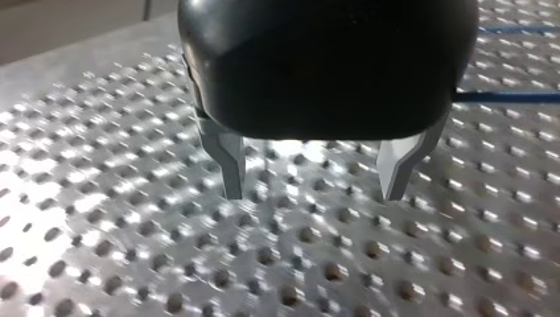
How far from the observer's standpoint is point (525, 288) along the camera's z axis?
15.0 cm

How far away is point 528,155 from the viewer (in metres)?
0.193

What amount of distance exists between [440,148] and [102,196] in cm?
16.9

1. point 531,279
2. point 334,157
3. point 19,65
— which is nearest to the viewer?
point 531,279

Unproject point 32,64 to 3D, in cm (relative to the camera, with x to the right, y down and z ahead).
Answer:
(-18.0, -7.6, 28.8)

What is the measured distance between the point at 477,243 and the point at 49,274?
0.179m

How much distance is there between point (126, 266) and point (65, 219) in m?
0.045

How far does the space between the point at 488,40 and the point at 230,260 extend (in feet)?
0.713

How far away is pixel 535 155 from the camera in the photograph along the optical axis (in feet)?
0.632

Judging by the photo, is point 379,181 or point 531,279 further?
point 379,181

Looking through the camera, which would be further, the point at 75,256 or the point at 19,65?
the point at 19,65

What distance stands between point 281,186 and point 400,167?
0.210 feet

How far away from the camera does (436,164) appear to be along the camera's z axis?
0.637 feet

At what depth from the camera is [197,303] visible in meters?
0.156

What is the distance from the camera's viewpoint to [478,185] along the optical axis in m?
0.183

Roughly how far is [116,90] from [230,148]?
15.0 centimetres

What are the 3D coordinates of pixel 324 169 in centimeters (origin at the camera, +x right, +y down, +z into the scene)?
(2.0, -0.1, 19.8)

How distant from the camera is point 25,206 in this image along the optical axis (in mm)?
197

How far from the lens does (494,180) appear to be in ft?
0.605

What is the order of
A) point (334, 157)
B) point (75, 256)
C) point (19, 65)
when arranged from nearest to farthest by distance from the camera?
point (75, 256), point (334, 157), point (19, 65)

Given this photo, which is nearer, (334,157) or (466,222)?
(466,222)

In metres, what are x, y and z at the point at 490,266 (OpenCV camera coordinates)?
(0.080, 0.037, 0.157)

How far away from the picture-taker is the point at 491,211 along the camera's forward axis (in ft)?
0.569
